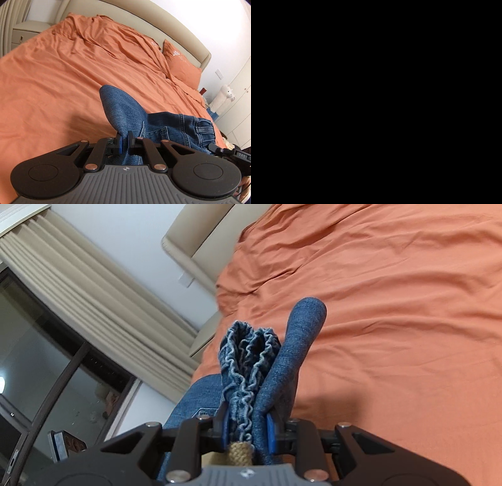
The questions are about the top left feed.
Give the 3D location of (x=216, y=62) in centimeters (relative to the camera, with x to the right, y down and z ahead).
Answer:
(146.0, -67.6, 136.3)

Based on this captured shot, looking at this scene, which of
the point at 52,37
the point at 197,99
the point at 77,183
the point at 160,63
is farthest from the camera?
the point at 197,99

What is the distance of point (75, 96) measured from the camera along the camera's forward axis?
1.103 feet

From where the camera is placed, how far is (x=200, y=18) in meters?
0.90

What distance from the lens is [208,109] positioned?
5.392ft

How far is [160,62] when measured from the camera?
895mm

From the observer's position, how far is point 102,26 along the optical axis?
69.8cm

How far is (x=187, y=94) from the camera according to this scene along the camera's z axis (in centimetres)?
100.9

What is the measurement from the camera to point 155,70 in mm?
862

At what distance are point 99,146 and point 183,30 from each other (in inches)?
56.37

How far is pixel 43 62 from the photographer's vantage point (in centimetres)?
34.1

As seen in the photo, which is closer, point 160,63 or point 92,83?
point 92,83

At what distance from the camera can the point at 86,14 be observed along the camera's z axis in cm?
78.4

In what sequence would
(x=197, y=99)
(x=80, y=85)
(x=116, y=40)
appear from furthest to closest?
(x=197, y=99), (x=116, y=40), (x=80, y=85)

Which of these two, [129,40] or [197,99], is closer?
[129,40]

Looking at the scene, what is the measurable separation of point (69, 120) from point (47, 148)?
102 mm

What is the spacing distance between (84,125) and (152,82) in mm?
527

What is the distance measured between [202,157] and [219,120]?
2.57 m

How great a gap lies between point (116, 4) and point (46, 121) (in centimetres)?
113.1

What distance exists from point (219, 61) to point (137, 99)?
1844mm

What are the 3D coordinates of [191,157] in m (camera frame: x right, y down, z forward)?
(0.043, 0.036, 0.062)

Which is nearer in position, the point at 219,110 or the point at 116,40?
the point at 116,40

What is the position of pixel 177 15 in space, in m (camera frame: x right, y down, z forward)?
(0.572, -0.984, 0.911)
